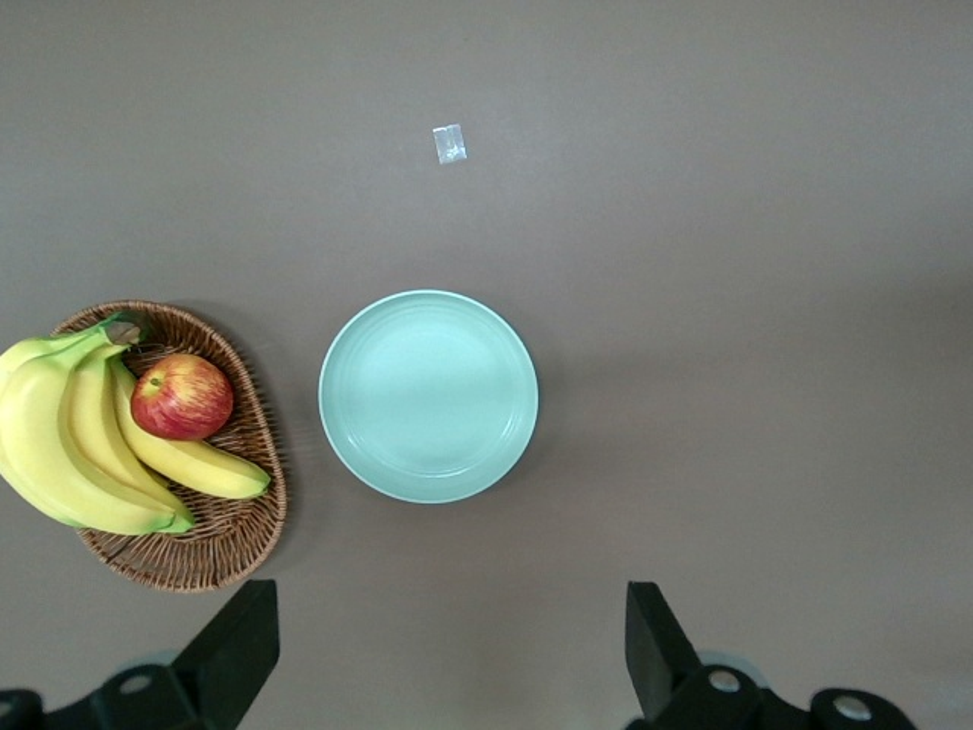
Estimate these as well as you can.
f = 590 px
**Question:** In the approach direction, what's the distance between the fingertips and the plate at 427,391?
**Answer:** 38.5 cm

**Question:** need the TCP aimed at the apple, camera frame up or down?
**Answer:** Up

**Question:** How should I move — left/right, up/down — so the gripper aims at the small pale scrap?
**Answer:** Left 2.5 cm / up 22.7 cm

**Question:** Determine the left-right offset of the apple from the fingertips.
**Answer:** Left 23.9 cm

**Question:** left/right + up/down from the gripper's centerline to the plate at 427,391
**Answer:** Left 4.9 cm / up 1.0 cm

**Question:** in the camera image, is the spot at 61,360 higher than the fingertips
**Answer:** Yes

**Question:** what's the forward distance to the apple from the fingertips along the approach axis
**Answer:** 31.3 cm

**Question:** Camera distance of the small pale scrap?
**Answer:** 50.9 cm

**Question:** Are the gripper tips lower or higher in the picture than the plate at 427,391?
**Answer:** Lower

